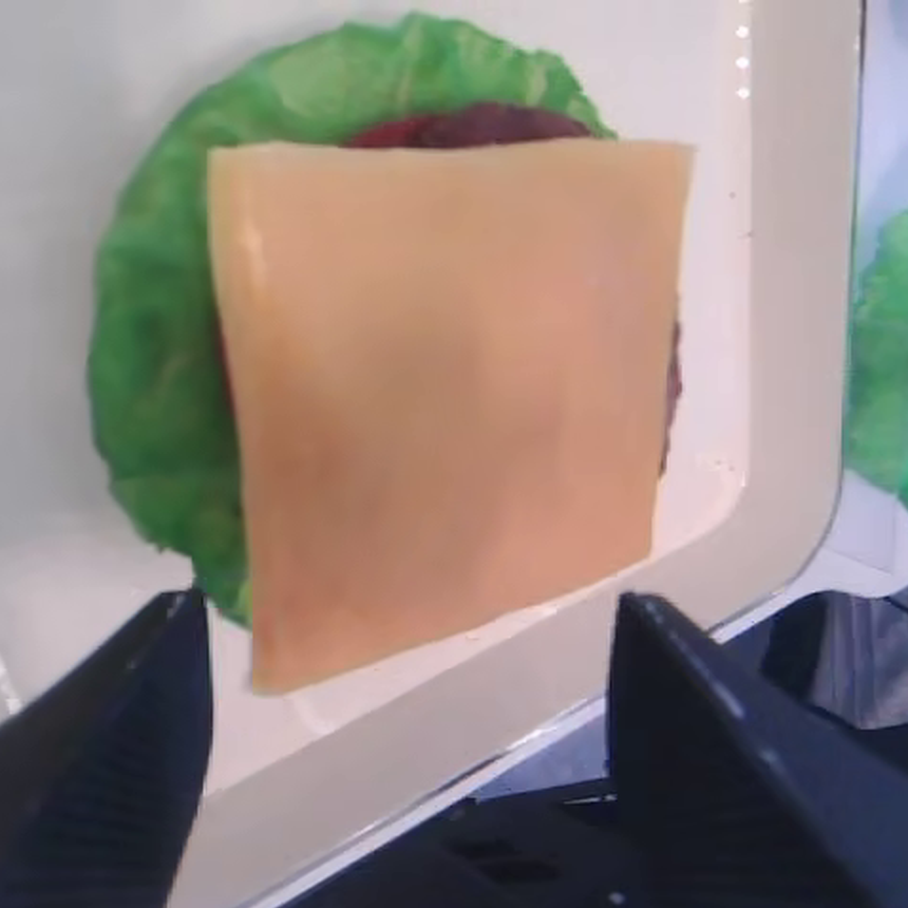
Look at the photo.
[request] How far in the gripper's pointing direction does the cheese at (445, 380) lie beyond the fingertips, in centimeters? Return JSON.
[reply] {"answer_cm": 4.1}
